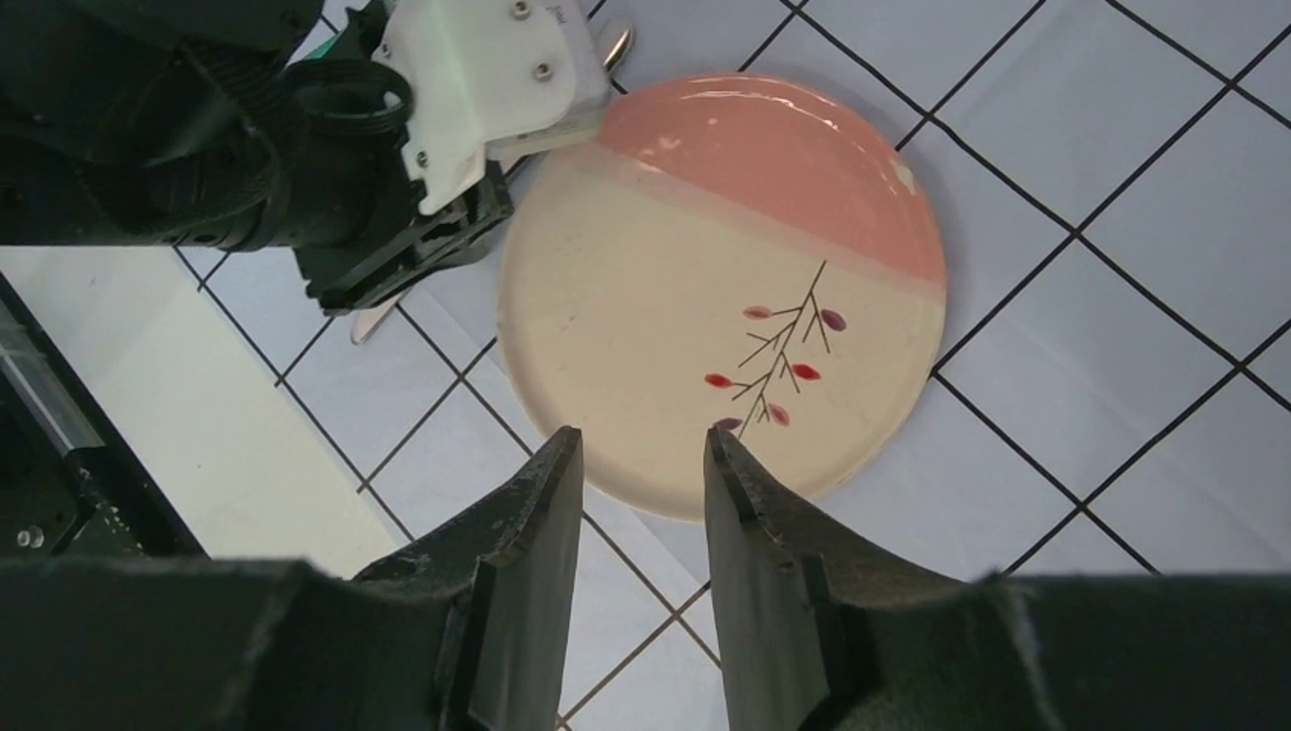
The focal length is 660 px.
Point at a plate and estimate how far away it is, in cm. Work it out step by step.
Location: (723, 274)
Endpoints: (500, 336), (940, 251)
Size in pixels = √((940 − 500)² + (336 − 251)²) = 448 px
True size ≈ 21.0 cm
Distance = focal length × true size ÷ size in pixels = 660 × 21.0 ÷ 448 = 30.9 cm
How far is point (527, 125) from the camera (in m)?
0.192
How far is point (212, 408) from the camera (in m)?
0.389
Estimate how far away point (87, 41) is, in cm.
12.4
